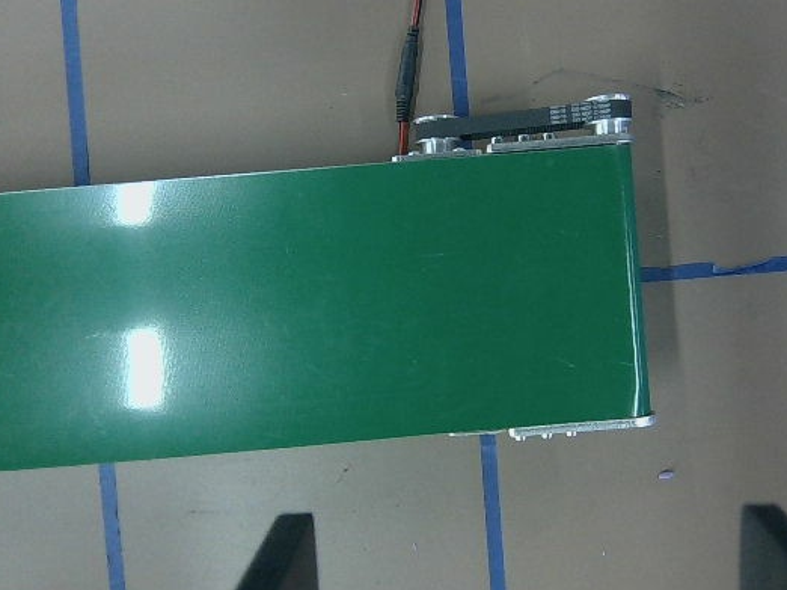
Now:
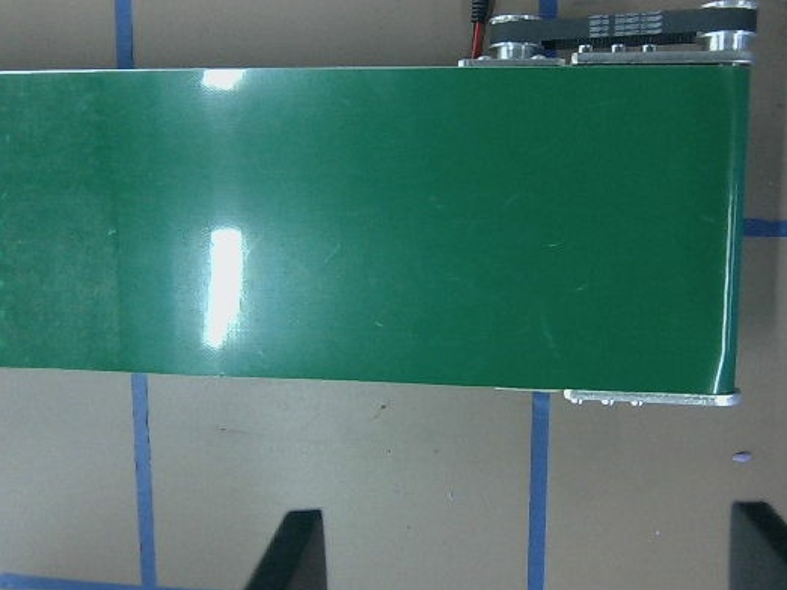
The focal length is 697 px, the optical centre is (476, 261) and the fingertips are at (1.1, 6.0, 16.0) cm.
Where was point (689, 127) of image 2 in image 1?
[587, 198]
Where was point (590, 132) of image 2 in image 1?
[507, 208]
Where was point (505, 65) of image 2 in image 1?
[431, 158]
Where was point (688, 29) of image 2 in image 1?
[577, 119]
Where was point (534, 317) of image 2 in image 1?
[475, 368]
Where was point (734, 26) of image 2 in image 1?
[614, 114]
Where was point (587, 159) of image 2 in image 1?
[506, 230]
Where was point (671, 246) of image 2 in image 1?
[583, 296]
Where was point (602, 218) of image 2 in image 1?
[523, 278]
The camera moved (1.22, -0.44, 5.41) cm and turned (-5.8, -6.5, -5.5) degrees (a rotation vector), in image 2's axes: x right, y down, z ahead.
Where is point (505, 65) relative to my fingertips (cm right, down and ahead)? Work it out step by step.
Same point in image 1: (431, 158)
Lens distortion: small, but the parallax is too slight for a reliable depth
Depth ≈ 32.4 cm
Right of the camera = (x - centre x) · depth / focal length = (505 - 476) · 32.4 / 697 = 1.3 cm
Down from the camera = (y - centre y) · depth / focal length = (65 - 261) · 32.4 / 697 = -9.1 cm
From the fingertips = (right, down, depth) - fingertips = (1.3, -9.1, 32.4) - (1.1, 6.0, 16.0) = (0.2, -15.1, 16.4) cm
Is that point where the fingertips would close? no
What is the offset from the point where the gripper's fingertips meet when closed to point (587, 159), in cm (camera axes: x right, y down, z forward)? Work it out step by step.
Same point in image 1: (506, 230)
Lens distortion: small
Corrected for the turn = (506, 230) rotated by (5.8, 6.5, 5.5) degrees = (593, 165)
Parallax in x = 593 - 587 = 6 px, too small to triangulate
Depth ≈ 32.1 cm
Right of the camera = (x - centre x) · depth / focal length = (587 - 476) · 32.1 / 697 = 5.1 cm
Down from the camera = (y - centre y) · depth / focal length = (159 - 261) · 32.1 / 697 = -4.7 cm
From the fingertips = (right, down, depth) - fingertips = (5.1, -4.7, 32.1) - (1.1, 6.0, 16.0) = (4.0, -10.7, 16.1) cm
Is that point where the fingertips would close? no
